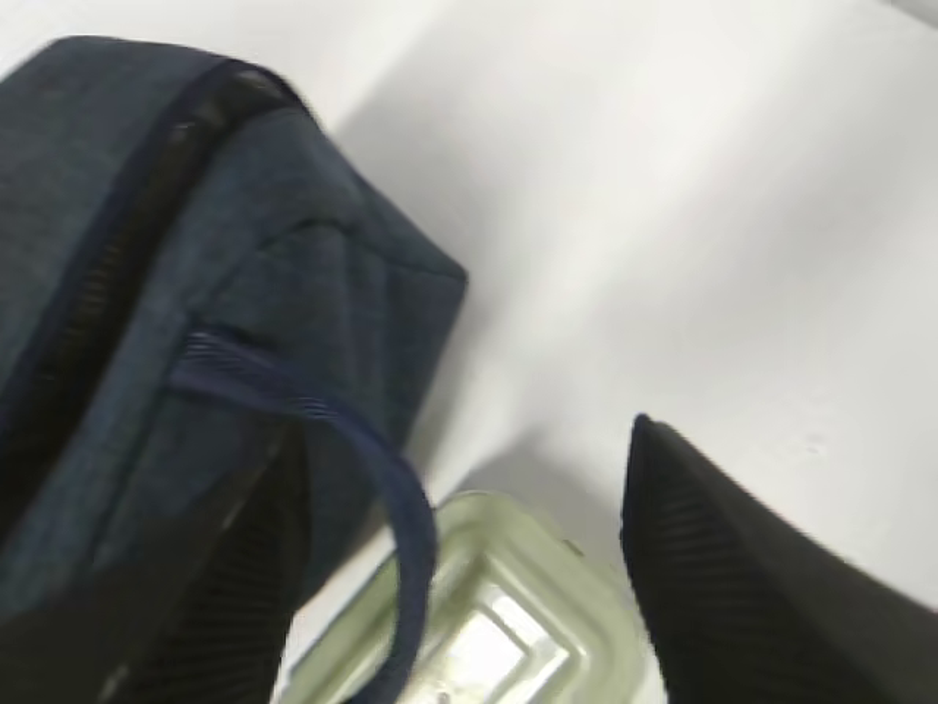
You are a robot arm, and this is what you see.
Q: I want to touch the lunch box at column 513, row 624. How should I move, in my own frame?
A: Right by 2.0 cm / down by 15.0 cm / forward by 10.9 cm.
